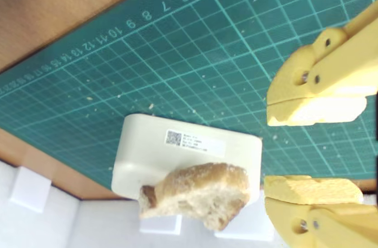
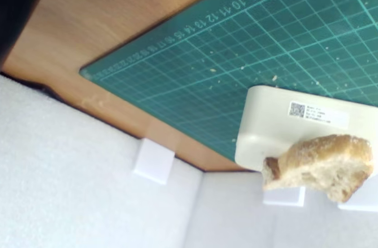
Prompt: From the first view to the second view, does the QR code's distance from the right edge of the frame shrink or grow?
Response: shrink

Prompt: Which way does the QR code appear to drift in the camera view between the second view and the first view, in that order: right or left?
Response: left

